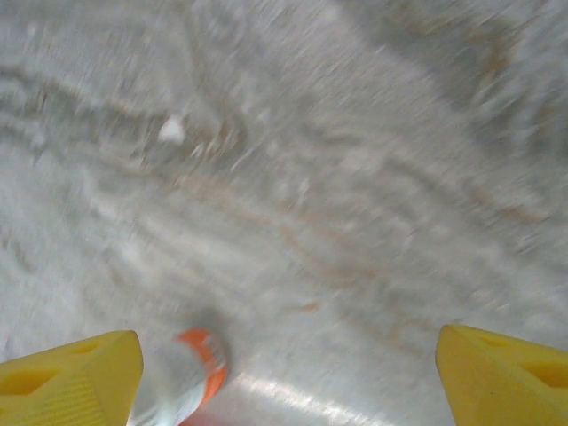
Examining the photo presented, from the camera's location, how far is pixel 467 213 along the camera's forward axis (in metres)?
0.178

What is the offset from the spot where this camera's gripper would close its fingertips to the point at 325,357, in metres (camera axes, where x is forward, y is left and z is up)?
(0.103, -0.022, -0.046)

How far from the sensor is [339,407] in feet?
0.628

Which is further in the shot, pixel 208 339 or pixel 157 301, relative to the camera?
pixel 157 301

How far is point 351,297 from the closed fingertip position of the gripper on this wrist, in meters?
0.108

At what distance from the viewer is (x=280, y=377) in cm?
20.4

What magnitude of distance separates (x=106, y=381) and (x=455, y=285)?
16.3cm

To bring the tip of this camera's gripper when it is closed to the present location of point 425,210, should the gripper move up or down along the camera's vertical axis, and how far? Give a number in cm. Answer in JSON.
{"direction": "up", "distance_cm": 3.7}

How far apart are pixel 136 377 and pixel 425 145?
17.0 centimetres

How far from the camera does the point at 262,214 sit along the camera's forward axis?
0.215 metres

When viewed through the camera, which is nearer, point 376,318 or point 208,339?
point 376,318

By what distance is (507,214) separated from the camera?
17.2 cm

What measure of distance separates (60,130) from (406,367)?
0.991ft

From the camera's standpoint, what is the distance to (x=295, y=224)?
0.208 metres

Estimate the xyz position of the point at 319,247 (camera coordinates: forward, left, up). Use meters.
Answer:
(0.202, -0.020, -0.020)

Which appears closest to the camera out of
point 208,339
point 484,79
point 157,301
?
point 484,79

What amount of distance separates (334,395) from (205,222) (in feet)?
0.425

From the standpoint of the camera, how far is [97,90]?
0.877 feet

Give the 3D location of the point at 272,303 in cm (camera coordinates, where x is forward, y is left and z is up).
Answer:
(20.9, 0.7, -5.4)

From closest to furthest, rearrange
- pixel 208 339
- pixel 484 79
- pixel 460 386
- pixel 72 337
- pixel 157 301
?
1. pixel 460 386
2. pixel 484 79
3. pixel 208 339
4. pixel 157 301
5. pixel 72 337

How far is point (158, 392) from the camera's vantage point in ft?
0.518

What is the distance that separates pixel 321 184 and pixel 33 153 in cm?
24.7

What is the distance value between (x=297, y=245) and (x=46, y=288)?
20.9 centimetres

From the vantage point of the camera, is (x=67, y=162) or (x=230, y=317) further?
(x=67, y=162)

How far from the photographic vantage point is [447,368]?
88 millimetres

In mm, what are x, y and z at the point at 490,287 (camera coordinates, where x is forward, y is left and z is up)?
(172, -103, -37)

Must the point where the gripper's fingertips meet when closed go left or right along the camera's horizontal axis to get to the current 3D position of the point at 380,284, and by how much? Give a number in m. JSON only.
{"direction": "right", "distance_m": 0.051}
